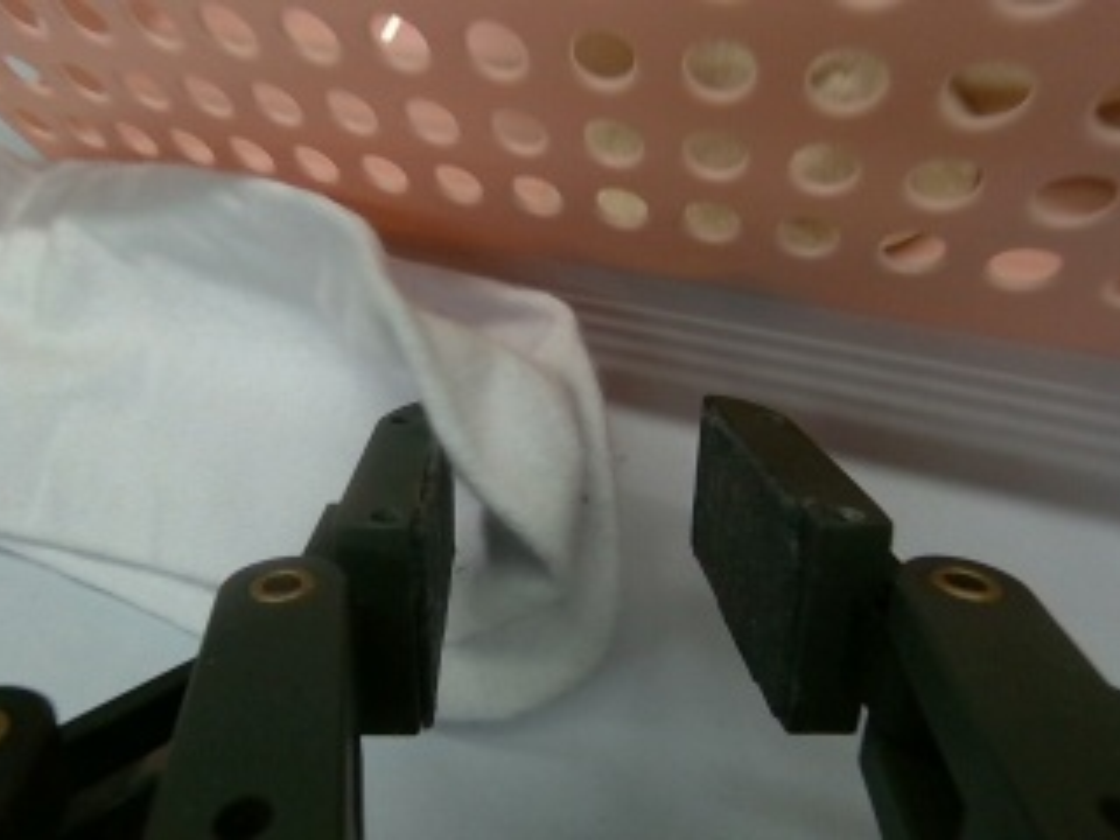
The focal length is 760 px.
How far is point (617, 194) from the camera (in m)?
0.125
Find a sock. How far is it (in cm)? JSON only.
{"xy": [180, 404], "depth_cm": 14.8}
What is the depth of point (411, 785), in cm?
11.9
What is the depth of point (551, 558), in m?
0.102
